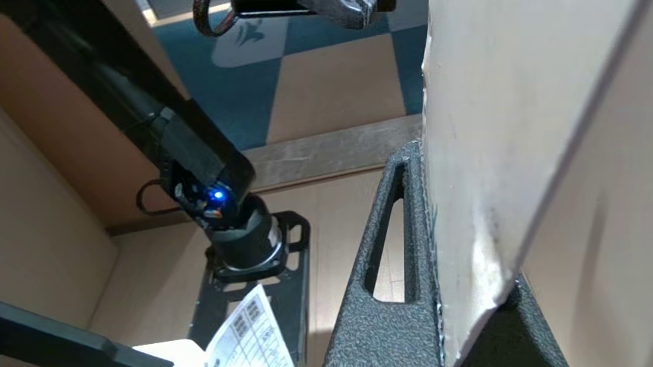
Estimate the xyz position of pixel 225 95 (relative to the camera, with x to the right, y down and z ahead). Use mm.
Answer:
(-435, -386, 2170)

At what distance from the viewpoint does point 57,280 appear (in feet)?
4.58

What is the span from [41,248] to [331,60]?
50.40 inches

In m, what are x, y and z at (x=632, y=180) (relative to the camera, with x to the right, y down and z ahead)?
(0.315, -0.003, 0.462)

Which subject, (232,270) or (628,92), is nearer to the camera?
(628,92)

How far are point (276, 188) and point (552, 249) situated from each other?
0.96 m

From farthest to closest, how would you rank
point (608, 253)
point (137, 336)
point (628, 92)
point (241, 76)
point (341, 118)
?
1. point (241, 76)
2. point (341, 118)
3. point (137, 336)
4. point (608, 253)
5. point (628, 92)

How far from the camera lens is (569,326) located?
83.9cm

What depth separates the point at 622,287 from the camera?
0.55 meters

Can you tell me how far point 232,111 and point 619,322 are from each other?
5.625 ft

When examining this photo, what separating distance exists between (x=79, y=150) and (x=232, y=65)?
3.501 feet

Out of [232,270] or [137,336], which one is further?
[137,336]

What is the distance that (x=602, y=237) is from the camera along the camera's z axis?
57.7 centimetres

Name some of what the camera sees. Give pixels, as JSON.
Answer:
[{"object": "white card sign", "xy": [495, 101]}]

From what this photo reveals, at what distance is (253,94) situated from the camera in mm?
2085

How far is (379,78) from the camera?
73.84 inches

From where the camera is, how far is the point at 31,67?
1270 mm

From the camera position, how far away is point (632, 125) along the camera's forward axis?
1.423 ft
